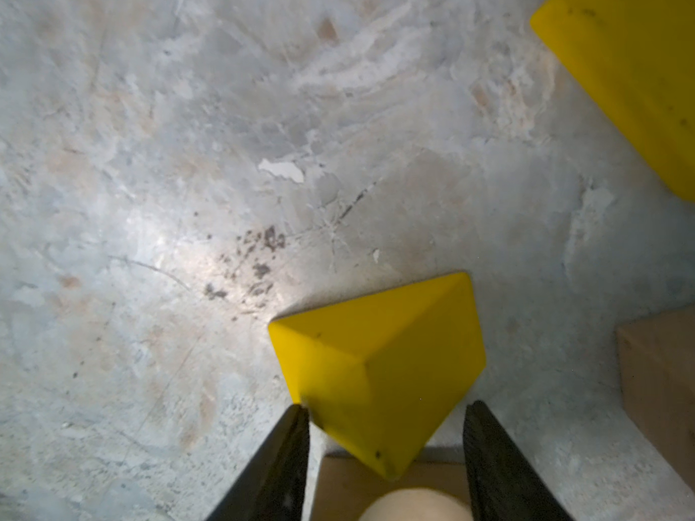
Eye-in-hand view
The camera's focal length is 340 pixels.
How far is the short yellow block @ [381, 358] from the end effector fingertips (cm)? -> 3.2 centimetres.
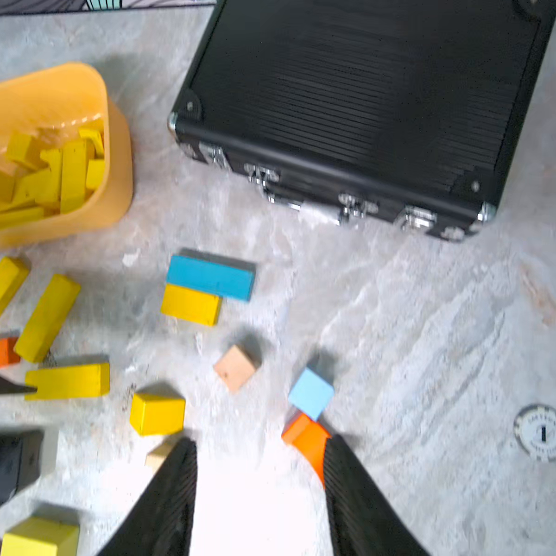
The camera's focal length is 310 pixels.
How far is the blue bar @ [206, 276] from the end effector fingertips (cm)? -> 23.6 centimetres.
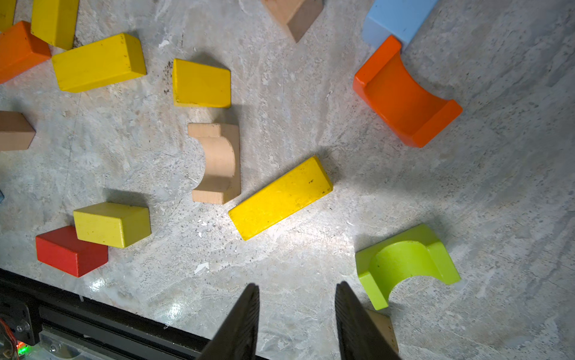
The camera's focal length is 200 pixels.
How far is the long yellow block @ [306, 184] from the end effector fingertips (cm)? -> 8.0 centimetres.
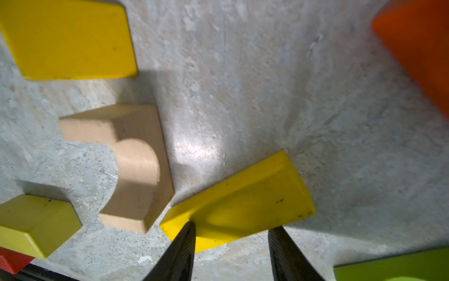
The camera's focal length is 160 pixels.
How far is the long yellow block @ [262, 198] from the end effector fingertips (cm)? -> 3.4 centimetres.
